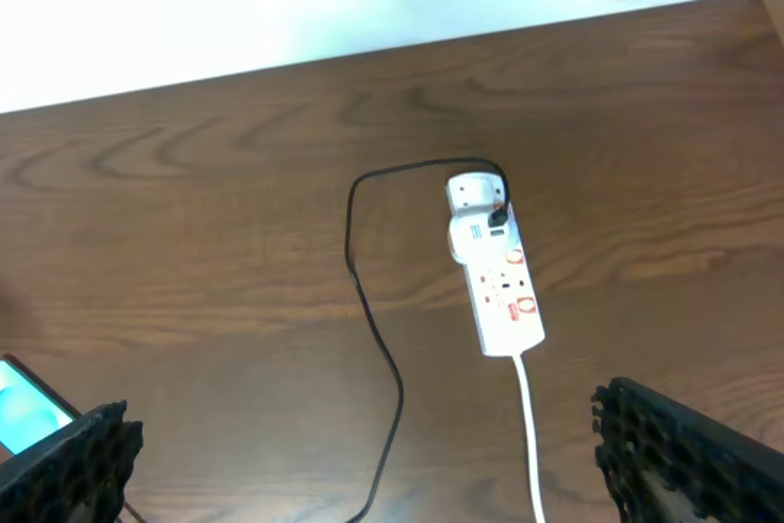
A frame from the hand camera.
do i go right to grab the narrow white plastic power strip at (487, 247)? Yep
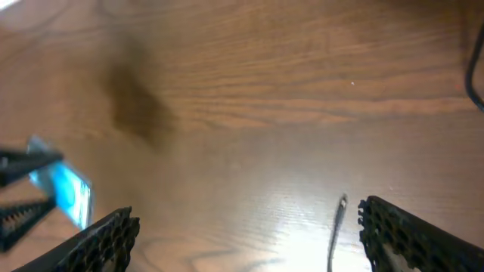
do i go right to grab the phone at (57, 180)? Nope
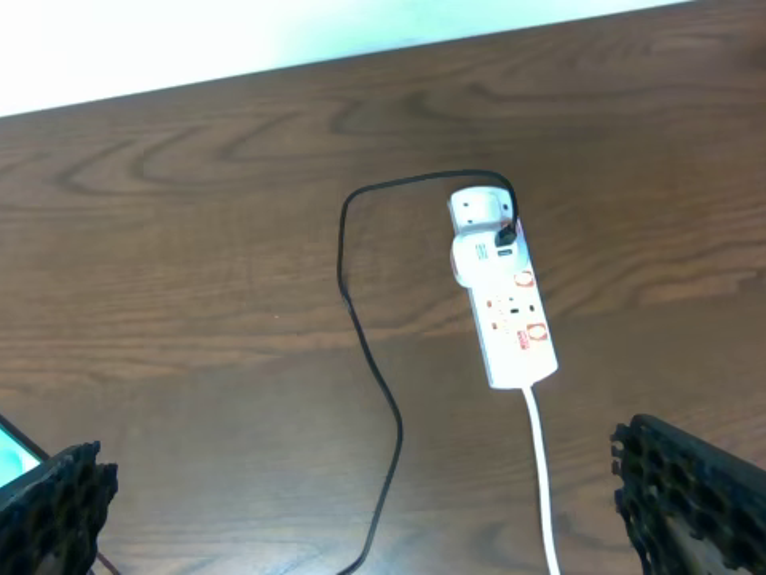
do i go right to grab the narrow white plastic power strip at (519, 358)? Yep
